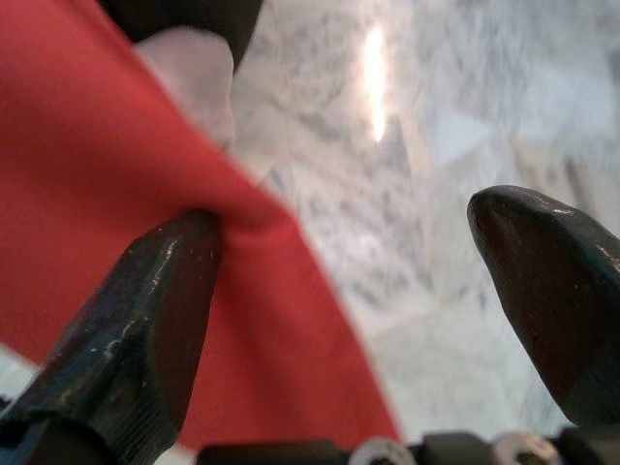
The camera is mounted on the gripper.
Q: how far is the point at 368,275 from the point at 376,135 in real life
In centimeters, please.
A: 34.4
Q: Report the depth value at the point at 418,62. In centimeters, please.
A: 104.1
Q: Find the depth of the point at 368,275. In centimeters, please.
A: 86.5
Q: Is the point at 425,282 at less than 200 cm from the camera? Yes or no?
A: yes
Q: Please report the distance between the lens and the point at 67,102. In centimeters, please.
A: 7.9
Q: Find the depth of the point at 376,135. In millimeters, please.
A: 956
